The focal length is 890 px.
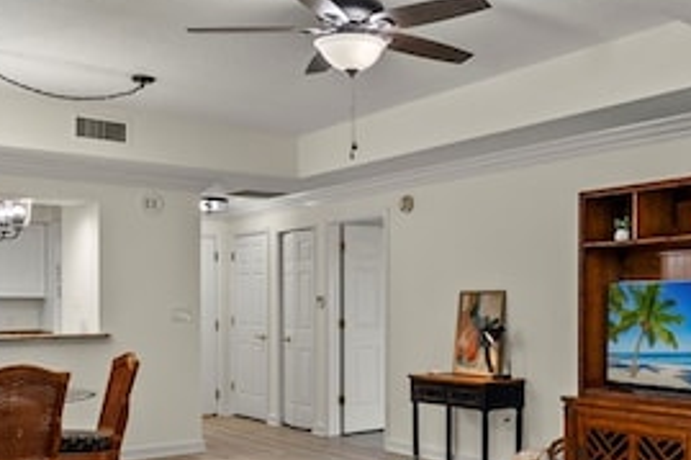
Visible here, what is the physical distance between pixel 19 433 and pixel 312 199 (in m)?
4.43

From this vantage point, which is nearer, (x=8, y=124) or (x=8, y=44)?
(x=8, y=44)

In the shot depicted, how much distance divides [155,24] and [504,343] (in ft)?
10.1

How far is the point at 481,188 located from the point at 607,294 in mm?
1629

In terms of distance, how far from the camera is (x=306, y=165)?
7468mm

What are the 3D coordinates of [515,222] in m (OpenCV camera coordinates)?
(1.20, -0.05, 6.22)

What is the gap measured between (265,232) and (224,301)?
1.24 metres

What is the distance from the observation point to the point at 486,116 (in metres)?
5.61

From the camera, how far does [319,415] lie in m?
8.39

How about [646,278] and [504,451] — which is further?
[504,451]

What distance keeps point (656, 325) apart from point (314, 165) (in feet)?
11.2

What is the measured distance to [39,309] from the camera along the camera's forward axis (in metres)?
9.31

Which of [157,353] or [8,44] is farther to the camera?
[157,353]

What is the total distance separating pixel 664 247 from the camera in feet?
16.4

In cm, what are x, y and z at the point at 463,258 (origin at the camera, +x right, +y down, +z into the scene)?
(90, 21, 666)

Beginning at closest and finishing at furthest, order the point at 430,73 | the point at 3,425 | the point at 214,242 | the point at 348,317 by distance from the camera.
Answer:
the point at 3,425
the point at 430,73
the point at 348,317
the point at 214,242

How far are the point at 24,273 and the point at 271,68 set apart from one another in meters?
4.65

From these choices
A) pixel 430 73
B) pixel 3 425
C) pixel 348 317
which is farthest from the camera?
pixel 348 317

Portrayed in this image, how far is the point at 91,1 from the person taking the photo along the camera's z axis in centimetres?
443

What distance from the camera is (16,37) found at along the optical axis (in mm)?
5041

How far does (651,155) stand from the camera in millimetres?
5262

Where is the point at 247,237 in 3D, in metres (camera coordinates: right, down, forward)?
(-0.99, 0.10, 9.82)

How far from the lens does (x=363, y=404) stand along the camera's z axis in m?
8.51
